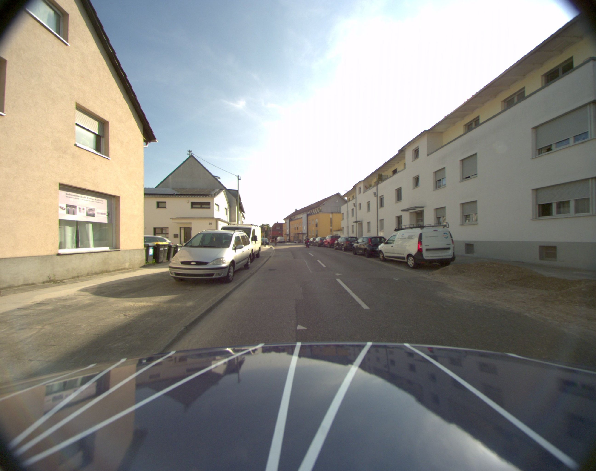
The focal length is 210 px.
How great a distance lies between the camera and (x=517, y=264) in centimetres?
978

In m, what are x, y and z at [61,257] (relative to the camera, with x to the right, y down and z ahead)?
(-7.33, 0.61, 6.44)

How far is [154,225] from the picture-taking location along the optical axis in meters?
20.6

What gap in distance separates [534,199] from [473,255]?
4148 mm

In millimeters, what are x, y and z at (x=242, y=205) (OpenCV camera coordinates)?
(-8623, -4971, 32058)

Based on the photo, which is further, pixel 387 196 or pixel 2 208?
pixel 387 196

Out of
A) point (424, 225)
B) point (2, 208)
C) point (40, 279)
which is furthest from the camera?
point (424, 225)

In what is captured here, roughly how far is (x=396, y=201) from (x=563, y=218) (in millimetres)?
12996

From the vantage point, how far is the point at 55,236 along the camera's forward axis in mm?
6089

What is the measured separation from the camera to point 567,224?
817 centimetres

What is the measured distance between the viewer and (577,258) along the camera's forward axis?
7.89m

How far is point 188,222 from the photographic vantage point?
65.7ft

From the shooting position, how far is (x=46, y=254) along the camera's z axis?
19.3 feet

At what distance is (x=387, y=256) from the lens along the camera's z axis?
1133cm

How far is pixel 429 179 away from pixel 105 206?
19.4 metres

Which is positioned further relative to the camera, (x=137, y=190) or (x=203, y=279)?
(x=137, y=190)

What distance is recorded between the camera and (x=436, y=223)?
15514 millimetres

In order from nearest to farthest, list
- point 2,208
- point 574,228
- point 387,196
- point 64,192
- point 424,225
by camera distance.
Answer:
point 2,208 → point 64,192 → point 574,228 → point 424,225 → point 387,196

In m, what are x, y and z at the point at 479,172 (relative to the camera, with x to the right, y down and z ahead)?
(10.18, -3.67, 11.82)

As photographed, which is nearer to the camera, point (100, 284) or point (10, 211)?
point (10, 211)

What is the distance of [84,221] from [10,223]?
6.52 feet

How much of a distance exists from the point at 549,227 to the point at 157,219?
2727cm

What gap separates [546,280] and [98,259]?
49.0 ft
